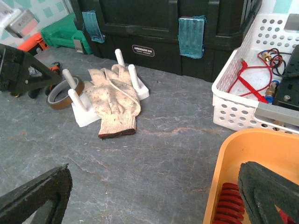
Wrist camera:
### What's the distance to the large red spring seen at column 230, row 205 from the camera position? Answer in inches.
8.0

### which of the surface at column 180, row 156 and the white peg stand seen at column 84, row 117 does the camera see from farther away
white peg stand seen at column 84, row 117

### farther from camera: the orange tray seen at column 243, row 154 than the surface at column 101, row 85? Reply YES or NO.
NO.

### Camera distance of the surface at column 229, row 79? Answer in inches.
13.1

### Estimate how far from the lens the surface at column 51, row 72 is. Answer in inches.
13.5

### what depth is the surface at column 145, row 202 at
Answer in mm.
247

